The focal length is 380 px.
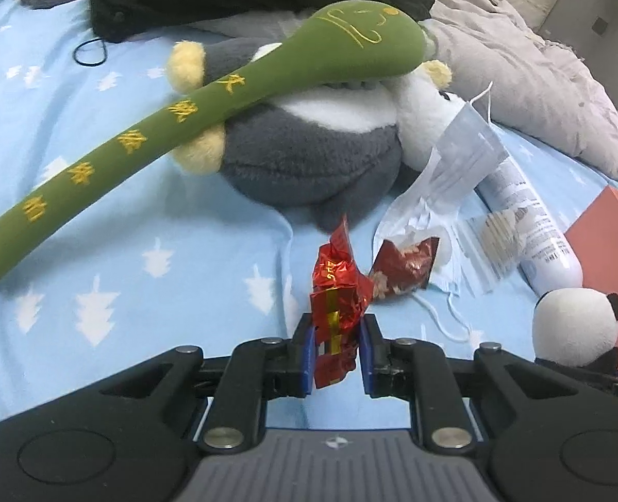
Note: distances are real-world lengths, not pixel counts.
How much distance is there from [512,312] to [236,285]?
0.249 meters

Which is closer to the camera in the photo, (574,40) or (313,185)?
(313,185)

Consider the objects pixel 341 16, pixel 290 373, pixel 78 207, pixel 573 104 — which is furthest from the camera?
pixel 573 104

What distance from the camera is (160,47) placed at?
0.407 m

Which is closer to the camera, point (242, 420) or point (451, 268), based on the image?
point (242, 420)

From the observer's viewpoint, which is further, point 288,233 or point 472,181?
point 472,181

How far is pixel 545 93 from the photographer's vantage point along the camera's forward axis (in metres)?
0.523

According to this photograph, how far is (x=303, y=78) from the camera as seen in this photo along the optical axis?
9.93 inches

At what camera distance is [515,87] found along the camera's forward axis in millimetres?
514

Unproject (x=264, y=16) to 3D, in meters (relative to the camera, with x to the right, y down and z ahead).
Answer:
(-0.065, -0.310, 0.443)

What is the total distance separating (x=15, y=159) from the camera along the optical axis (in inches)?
9.79

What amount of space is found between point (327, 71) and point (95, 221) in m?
0.201

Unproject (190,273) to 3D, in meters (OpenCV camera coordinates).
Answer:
(-0.081, 0.016, 0.255)

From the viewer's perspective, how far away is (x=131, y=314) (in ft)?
0.730

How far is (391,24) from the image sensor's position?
0.263 meters

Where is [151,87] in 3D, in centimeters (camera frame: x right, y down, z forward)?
(-16.9, -16.9, 35.7)

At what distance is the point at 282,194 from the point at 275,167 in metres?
0.027

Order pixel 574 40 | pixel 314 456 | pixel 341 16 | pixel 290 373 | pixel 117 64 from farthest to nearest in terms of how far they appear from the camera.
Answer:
pixel 574 40
pixel 117 64
pixel 341 16
pixel 290 373
pixel 314 456

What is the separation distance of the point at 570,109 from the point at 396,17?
49.1 cm

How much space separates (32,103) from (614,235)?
0.604 metres

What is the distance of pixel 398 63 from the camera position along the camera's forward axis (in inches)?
10.57

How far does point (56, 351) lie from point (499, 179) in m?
0.435

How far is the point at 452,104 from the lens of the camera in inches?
12.26
